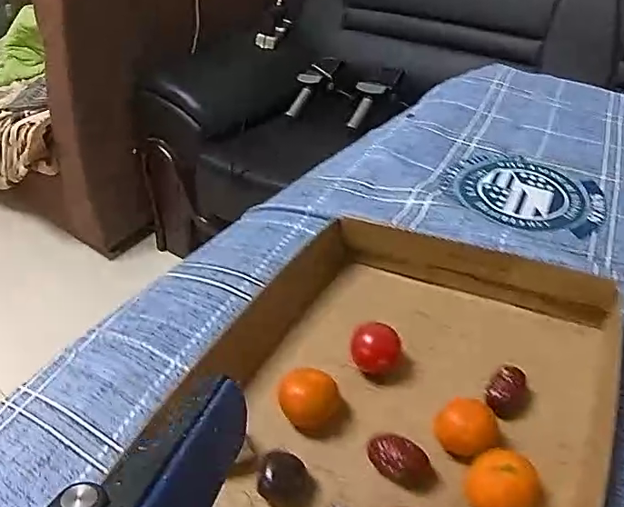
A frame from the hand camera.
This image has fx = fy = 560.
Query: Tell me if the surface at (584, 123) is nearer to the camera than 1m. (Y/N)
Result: Y.
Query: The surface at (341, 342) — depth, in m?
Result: Maybe 0.349m.
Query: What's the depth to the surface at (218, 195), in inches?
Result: 55.1in or so.
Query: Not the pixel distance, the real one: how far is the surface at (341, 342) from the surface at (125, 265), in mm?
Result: ~1491mm
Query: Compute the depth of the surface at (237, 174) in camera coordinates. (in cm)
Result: Somewhere near 131.6cm.
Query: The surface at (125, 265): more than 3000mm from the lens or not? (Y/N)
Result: N.
